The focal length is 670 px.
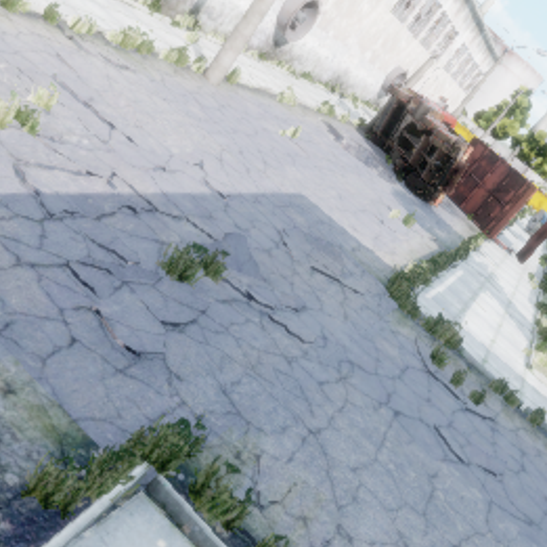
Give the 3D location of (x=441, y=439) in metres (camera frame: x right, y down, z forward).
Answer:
(2.37, 2.31, 9.19)

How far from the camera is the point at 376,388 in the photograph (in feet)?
30.2

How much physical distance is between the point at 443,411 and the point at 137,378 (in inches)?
218

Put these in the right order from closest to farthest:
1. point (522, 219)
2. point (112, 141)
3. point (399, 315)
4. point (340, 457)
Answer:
point (340, 457) → point (112, 141) → point (399, 315) → point (522, 219)

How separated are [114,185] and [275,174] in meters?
6.42

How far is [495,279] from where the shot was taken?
2262 centimetres

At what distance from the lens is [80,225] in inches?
308

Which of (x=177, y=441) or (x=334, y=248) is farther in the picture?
(x=334, y=248)

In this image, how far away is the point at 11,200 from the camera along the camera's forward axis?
289 inches

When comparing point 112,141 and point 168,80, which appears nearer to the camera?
point 112,141

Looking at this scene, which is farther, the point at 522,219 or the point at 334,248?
the point at 522,219

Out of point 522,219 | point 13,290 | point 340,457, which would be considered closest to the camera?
point 13,290

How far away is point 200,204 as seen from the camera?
10.6 meters

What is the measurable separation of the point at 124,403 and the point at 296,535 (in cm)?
185

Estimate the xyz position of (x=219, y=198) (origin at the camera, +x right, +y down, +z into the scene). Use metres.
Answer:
(-0.87, -1.28, 11.48)

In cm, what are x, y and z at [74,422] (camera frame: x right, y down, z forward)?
(-149, 113, 530)

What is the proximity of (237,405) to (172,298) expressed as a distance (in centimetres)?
156

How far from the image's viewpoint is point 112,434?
543 centimetres

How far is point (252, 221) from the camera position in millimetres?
11604

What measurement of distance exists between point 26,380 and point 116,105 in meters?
7.60

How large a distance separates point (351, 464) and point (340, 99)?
33.1 meters

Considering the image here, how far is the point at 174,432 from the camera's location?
213 inches

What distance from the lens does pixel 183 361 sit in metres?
6.86
